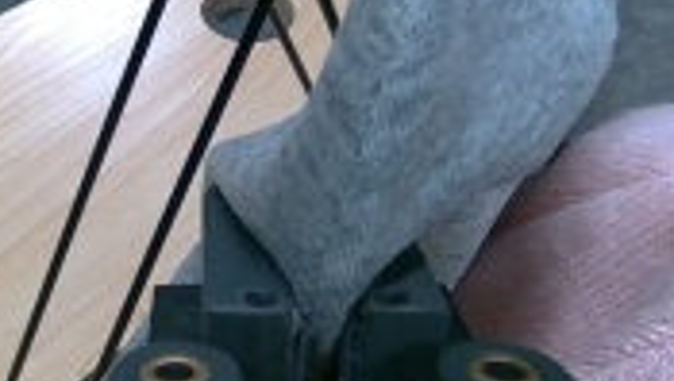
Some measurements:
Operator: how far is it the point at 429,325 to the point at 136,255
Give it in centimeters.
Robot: 26.4 centimeters
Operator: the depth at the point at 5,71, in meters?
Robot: 0.388 meters
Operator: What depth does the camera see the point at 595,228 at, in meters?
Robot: 0.123 meters
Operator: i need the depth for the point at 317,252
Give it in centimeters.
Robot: 8.8 centimeters
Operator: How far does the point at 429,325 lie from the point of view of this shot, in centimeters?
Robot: 8.5 centimeters
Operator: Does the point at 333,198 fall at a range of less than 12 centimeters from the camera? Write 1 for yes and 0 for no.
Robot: 1
